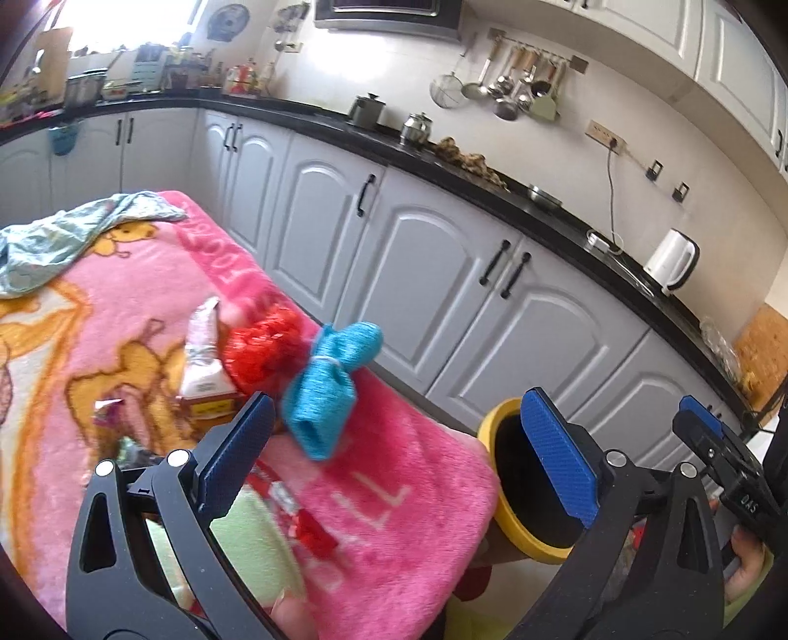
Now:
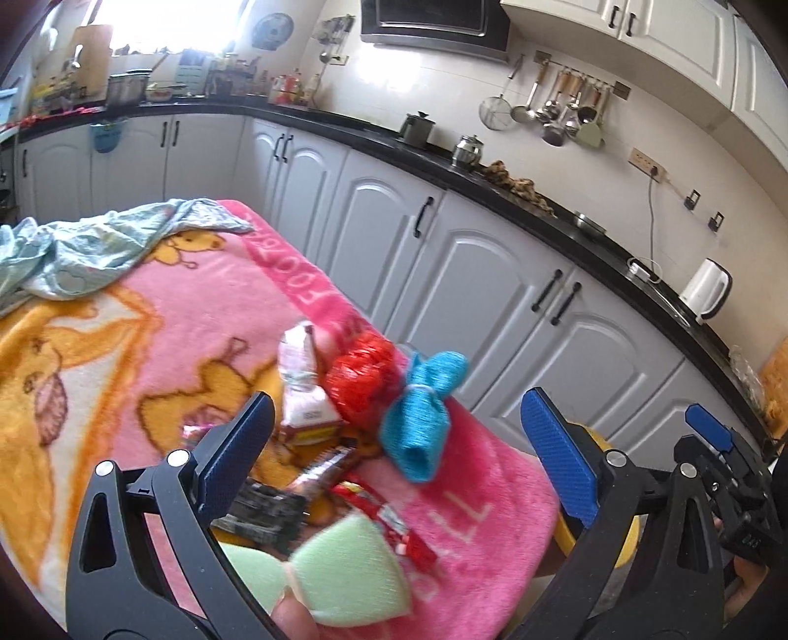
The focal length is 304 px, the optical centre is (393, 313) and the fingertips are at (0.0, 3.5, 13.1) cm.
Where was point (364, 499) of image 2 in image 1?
[255, 475]
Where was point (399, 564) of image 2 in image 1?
[289, 548]
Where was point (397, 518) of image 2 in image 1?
[286, 497]
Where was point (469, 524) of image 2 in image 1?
[381, 508]
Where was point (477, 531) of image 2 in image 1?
[391, 517]
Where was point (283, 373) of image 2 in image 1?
[188, 349]
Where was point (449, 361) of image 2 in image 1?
[359, 332]
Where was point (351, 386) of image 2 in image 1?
[241, 356]
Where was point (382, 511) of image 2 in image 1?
[272, 488]
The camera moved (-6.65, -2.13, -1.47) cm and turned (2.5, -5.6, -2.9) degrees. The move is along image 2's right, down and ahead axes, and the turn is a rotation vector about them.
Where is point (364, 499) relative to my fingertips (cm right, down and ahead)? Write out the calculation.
Same point in image 1: (255, 475)
Lens distortion: too large to triangulate
Estimated depth ≈ 20.0 cm
Right of the camera ≈ -2.3 cm
Down from the camera ≈ 14.2 cm
Offset = (right, down, depth) - fingertips = (-2.3, 14.2, 20.0) - (0.0, 3.5, 13.1) = (-2.3, 10.7, 6.9) cm
Between the fingers? no
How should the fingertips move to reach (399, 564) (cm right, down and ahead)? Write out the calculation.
Same point in image 1: (289, 548)
Lens distortion: too large to triangulate
Estimated depth ≈ 16.2 cm
Right of the camera ≈ 0.4 cm
Down from the camera ≈ 18.0 cm
Offset = (right, down, depth) - fingertips = (0.4, 18.0, 16.2) - (0.0, 3.5, 13.1) = (0.4, 14.5, 3.1) cm
Between the fingers? no
